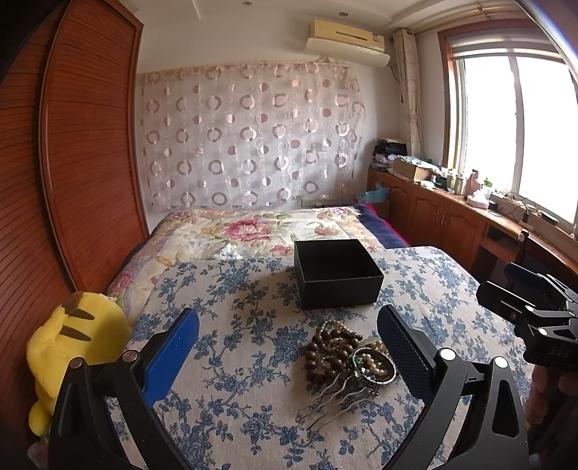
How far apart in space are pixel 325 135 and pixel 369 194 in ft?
2.481

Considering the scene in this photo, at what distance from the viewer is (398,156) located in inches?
70.93

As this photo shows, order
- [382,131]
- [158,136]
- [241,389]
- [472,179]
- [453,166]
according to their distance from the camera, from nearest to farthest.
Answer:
1. [241,389]
2. [472,179]
3. [453,166]
4. [158,136]
5. [382,131]

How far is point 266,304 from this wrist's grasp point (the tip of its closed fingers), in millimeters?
230

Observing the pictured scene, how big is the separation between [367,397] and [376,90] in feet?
8.695

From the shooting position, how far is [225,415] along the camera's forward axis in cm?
18.3

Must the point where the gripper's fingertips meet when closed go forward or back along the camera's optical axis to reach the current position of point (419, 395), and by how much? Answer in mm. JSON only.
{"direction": "back", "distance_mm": 72}

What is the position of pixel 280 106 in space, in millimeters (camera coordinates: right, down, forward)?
(-75, -1333, 1830)

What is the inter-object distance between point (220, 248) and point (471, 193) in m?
1.737

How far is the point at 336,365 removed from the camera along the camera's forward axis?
223mm

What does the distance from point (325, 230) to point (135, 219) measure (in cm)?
115.0

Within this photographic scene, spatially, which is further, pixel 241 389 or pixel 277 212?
pixel 277 212

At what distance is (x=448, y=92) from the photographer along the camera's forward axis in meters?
1.266

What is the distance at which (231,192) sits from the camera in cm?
213.6

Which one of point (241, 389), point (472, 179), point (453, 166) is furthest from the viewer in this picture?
point (453, 166)

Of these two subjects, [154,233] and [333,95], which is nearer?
[154,233]

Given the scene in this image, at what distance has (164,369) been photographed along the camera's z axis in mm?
68

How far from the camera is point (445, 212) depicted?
1303 millimetres

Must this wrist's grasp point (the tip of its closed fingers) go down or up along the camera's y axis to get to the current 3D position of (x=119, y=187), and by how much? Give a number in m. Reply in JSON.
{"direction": "up", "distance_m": 0.343}

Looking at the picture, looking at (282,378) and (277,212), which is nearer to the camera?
(282,378)

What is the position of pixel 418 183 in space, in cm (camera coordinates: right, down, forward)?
(108.3, -52.6, 157.7)

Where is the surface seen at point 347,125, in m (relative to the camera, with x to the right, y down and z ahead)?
(0.604, -1.237, 1.998)

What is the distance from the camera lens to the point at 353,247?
427mm

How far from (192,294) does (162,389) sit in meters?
0.327

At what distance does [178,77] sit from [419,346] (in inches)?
96.29

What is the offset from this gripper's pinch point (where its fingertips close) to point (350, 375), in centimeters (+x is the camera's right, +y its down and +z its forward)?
(7.0, 11.3, 8.6)

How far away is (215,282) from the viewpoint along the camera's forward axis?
15.61 inches
